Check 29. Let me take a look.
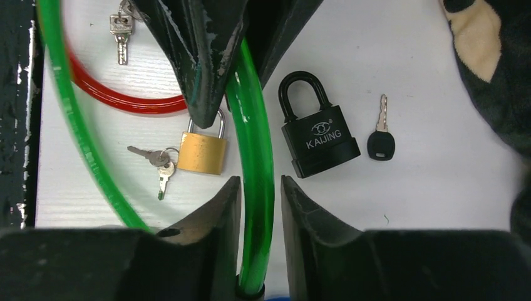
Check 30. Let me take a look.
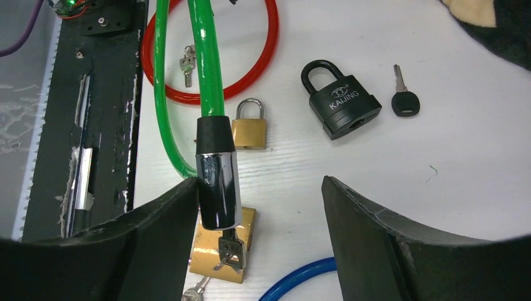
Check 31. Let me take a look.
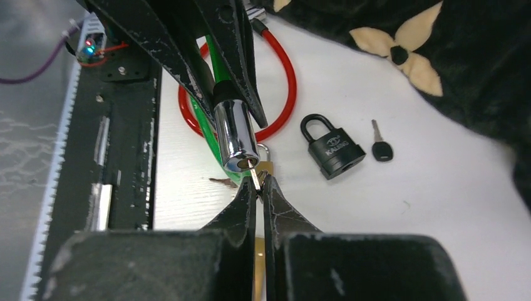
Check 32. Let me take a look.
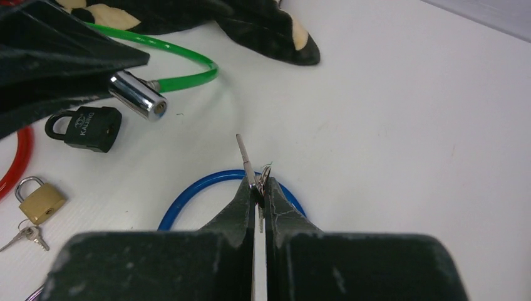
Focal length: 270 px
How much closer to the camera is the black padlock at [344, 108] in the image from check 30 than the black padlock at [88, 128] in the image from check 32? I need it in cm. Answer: 6.1
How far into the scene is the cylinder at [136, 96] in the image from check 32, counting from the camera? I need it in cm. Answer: 19.7
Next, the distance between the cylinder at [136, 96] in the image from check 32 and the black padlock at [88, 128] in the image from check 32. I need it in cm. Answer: 17.2
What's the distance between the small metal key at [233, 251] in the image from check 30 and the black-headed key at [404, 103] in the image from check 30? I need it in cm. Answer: 23.5
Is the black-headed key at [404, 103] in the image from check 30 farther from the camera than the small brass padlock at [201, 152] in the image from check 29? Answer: yes
